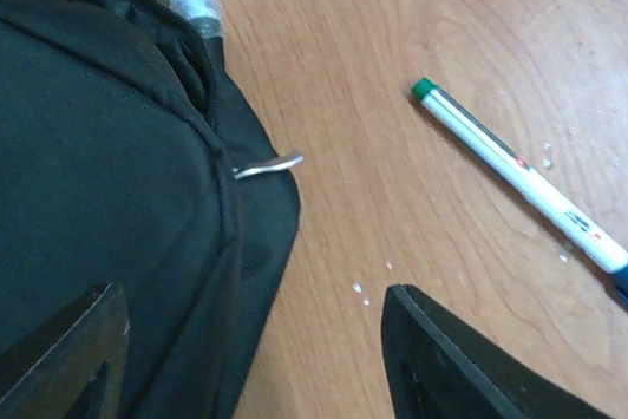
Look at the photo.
<question>If the bag near column 70, row 131 were nudged away from the picture's centre line, which way would it travel, left or right?</question>
<answer>left</answer>
<question>When the bag near column 70, row 131 is dragged toward the photo's centre, which side of it leads, right or left?</question>
<answer>right</answer>
<question>Does a leftward nudge carry the pen near column 604, row 251 away from the centre or toward the centre of the image?</question>
<answer>toward the centre</answer>
